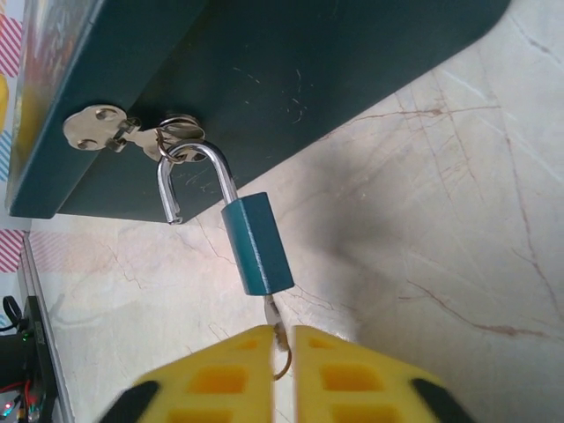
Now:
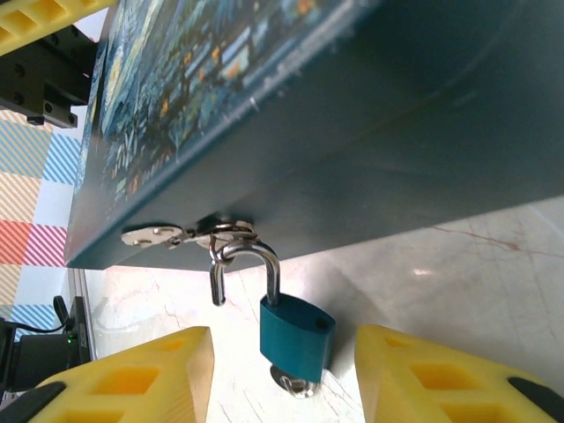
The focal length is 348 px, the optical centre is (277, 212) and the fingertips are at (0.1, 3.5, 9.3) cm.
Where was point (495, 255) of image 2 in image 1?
[423, 124]
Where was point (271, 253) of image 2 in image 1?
[219, 151]
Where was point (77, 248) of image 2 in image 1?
[21, 171]
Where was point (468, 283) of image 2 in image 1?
[402, 155]
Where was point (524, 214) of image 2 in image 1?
[443, 80]
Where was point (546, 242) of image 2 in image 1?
[463, 100]
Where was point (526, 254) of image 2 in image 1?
[447, 115]
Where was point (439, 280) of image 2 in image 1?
[378, 161]
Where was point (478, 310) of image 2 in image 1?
[412, 176]
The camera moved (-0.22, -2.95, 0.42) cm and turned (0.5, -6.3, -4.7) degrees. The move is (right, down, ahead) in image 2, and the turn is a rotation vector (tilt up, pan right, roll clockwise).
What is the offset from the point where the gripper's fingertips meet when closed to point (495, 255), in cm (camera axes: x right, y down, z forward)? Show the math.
Same point in image 1: (423, 124)
Lens distortion: small
Without the rotation = (423, 124) rotated by (-0.5, 6.3, 4.7) degrees = (477, 137)
Disparity in y = 137 − 255 = -118 px
Pixels from centre = 137 − 212 = -75 px
Depth = (focal length × move down − pixels from centre × move ahead) / disparity = (348 × (-2.95) − (-75) × 0.42) / (-118) = (-1026.6 − (-31.5)) / (-118) = -995.1 / (-118) = 8.4 cm
Right of the camera = (x − centre x) × depth / focal length = (495 − 277) × 8.4 / 348 = 5.3 cm
Down from the camera = (y − centre y) × depth / focal length = (255 − 212) × 8.4 / 348 = 1.0 cm
Offset = (right, down, depth) − fingertips = (5.3, 1.0, 8.4) − (0.1, 3.5, 9.3) = (5.2, -2.5, -0.9) cm
Would the fingertips close on that exact spot? no
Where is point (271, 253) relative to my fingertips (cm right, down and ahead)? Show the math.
Same point in image 1: (219, 151)
Lens distortion: small
Without the rotation = (219, 151) rotated by (-0.5, 6.3, 4.7) degrees = (263, 152)
Disparity in y = 152 − 253 = -101 px
Pixels from centre = 152 − 212 = -60 px
Depth = (focal length × move down − pixels from centre × move ahead) / disparity = (348 × (-2.95) − (-60) × 0.42) / (-101) = (-1026.6 − (-25.2)) / (-101) = -1001.4 / (-101) = 9.9 cm
Right of the camera = (x − centre x) × depth / focal length = (271 − 277) × 9.9 / 348 = -0.2 cm
Down from the camera = (y − centre y) × depth / focal length = (253 − 212) × 9.9 / 348 = 1.2 cm
Offset = (right, down, depth) − fingertips = (-0.2, 1.2, 9.9) − (0.1, 3.5, 9.3) = (-0.3, -2.3, 0.6) cm
Would the fingertips close on that exact spot? no
